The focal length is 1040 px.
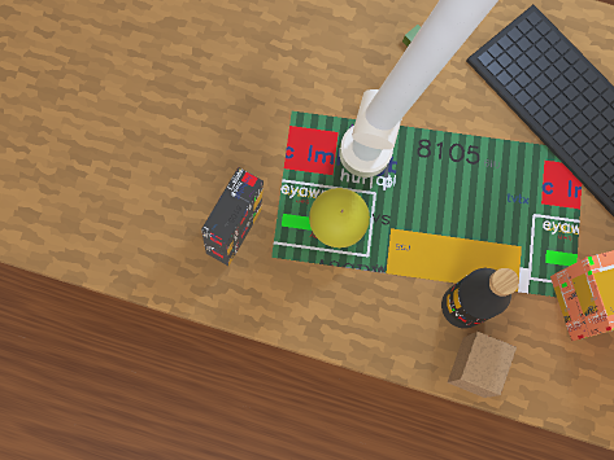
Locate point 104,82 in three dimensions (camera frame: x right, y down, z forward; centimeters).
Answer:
(-28.7, -21.0, 144.6)

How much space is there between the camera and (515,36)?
1.477 m

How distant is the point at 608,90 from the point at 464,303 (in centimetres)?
41.2

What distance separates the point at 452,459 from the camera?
1993 millimetres

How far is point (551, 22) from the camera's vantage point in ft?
4.882

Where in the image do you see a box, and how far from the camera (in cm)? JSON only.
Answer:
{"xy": [482, 364], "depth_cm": 131.0}

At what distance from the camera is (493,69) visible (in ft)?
4.809

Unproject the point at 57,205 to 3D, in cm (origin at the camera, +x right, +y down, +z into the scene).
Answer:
(-34.3, -3.4, 140.8)

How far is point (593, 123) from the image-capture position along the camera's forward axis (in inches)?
57.43

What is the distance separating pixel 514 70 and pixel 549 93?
5.8cm

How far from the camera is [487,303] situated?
1.246 metres

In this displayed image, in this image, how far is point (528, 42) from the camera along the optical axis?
147.7cm

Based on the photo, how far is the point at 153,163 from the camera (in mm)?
1427

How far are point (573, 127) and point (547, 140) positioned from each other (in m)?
0.041

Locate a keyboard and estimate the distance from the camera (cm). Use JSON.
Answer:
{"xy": [610, 148], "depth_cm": 145.3}
